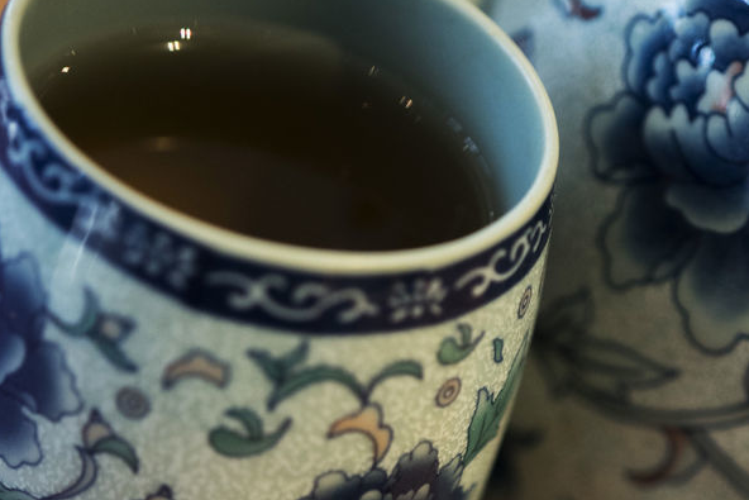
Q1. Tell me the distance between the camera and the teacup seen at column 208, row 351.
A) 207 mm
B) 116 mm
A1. A) 207 mm

